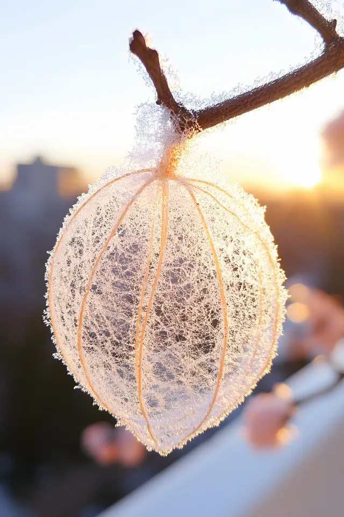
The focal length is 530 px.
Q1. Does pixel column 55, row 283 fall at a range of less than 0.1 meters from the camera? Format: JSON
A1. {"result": true}

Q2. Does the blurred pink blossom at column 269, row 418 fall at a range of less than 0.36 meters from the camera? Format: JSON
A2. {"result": true}

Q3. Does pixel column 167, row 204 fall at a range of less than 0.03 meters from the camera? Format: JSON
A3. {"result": false}

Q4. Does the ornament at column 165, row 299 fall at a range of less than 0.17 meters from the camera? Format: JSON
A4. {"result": true}

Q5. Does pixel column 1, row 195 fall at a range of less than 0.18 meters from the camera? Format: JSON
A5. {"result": false}

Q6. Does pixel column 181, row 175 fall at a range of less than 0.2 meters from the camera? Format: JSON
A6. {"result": true}

